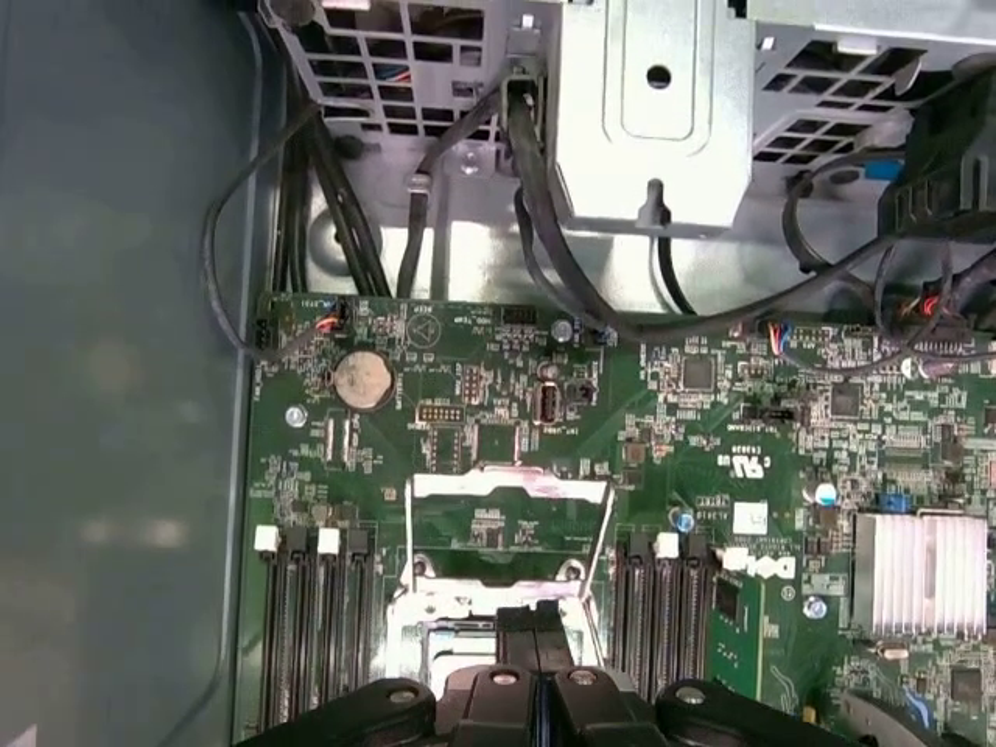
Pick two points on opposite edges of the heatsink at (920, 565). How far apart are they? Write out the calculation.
Actual size ≈ 4.3 cm
Endpoints: (919, 633), (921, 515)
Size in the image = √((921 − 919)² + (633 − 515)²) = 118 px
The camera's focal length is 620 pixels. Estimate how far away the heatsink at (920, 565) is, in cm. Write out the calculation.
Distance = focal length × actual size ÷ size in the image = 620 × 4.3 ÷ 118 = 22.6 cm
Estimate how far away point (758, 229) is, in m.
0.247
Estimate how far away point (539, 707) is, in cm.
10.8
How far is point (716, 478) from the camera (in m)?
0.230
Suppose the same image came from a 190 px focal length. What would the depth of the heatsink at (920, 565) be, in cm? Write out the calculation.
Distance = focal length × actual size ÷ size in the image = 190 × 4.3 ÷ 118 = 6.9 cm
